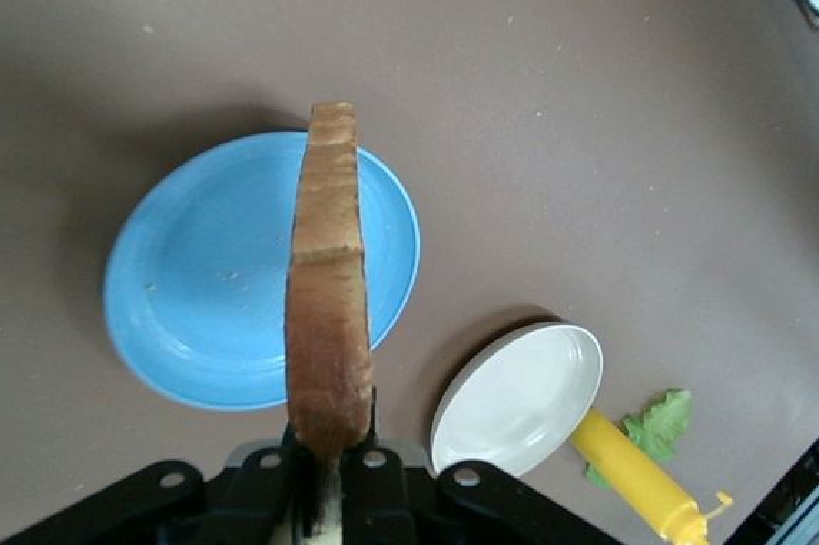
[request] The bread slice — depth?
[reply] Around 11.0 cm
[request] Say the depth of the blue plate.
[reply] Around 34.3 cm
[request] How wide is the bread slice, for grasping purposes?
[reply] Around 1.6 cm
